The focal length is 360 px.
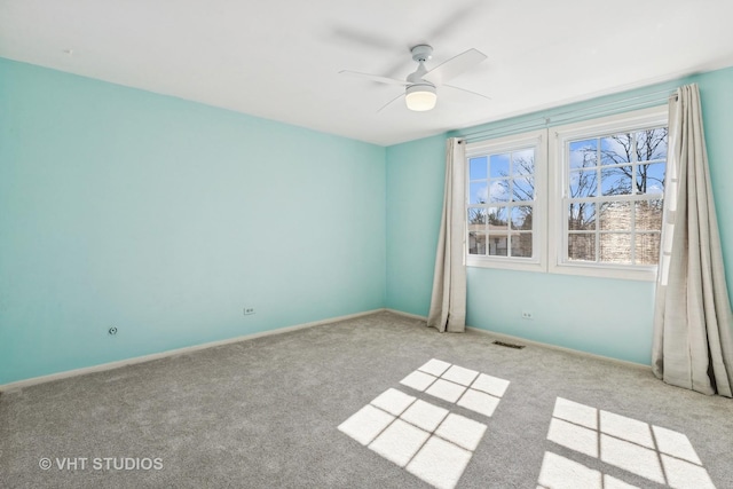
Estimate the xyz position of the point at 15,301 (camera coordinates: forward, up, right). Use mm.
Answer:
(2770, -446, -2737)

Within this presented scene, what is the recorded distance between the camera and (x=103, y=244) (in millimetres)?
3121

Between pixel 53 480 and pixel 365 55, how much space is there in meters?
3.12

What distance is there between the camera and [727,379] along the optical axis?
105 inches

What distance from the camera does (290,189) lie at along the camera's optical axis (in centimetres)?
441

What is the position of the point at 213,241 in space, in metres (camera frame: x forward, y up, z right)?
(3.79, 0.04, -1.63)

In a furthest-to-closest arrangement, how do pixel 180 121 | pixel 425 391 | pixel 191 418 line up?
pixel 180 121
pixel 425 391
pixel 191 418

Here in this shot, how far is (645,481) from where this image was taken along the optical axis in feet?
5.76

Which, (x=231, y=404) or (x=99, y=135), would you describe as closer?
(x=231, y=404)

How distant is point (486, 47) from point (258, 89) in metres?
2.01

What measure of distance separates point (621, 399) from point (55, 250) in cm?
457

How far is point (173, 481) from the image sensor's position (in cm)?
175

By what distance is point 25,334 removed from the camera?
9.22 feet

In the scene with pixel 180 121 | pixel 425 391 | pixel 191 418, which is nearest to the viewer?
pixel 191 418

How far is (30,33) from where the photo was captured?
2.37m

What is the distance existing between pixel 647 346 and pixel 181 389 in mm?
3984

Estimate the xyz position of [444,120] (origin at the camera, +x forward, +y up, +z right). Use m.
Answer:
(4.18, 1.45, 0.92)

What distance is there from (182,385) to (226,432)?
890mm

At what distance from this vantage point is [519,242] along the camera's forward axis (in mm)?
4129

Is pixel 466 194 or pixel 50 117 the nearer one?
pixel 50 117

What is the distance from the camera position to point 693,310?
278cm

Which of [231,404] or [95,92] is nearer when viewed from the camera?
[231,404]

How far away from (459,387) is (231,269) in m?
2.63
